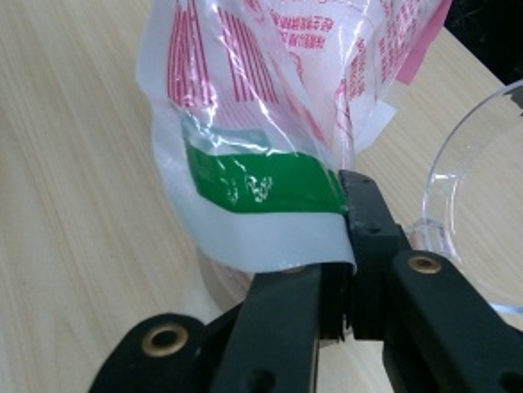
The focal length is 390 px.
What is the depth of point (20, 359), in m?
0.172
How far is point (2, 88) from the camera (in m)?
0.248
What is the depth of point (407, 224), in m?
0.302
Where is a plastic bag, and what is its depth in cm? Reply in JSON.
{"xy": [279, 111], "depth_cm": 9.1}
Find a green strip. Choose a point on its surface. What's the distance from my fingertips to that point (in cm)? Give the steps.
Where the fingertips would meet: pixel (331, 201), depth ~ 11.2 cm
Green strip: pixel (250, 183), depth ~ 8.4 cm
Forward = object depth - fingertip depth = 8.4 - 11.2 = -2.8 cm
Right of the fingertips ~ -2.0 cm
Down from the fingertips ~ -0.6 cm
Total distance = sqrt(forward**2 + right**2 + down**2) = sqrt((-2.8)**2 + (-2.0)**2 + (-0.6)**2) = 3.5 cm
